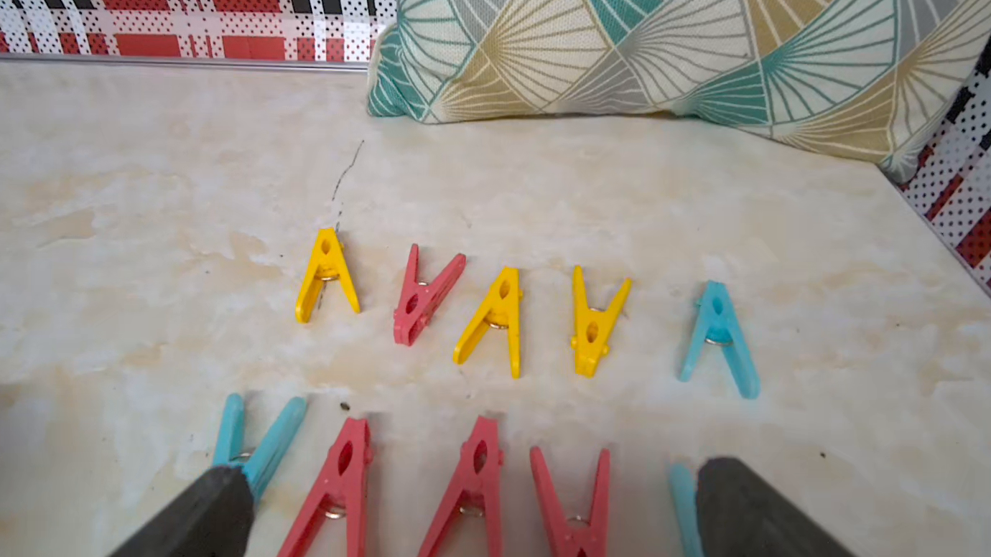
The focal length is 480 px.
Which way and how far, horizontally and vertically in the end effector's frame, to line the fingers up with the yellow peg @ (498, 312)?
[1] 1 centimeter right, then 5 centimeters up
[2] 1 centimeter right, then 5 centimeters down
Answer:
2
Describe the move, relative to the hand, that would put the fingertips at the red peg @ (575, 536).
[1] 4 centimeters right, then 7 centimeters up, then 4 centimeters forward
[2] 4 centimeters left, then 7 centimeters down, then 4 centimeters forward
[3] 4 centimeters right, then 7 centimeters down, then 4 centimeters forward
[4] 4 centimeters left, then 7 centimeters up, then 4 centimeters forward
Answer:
3
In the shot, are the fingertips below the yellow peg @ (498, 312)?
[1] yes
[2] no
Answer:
1
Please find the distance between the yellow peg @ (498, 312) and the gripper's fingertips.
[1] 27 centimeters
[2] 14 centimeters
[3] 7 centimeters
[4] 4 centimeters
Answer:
2
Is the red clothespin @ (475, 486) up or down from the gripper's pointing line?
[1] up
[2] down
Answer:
2
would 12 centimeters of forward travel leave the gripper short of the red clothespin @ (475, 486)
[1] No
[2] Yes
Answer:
1
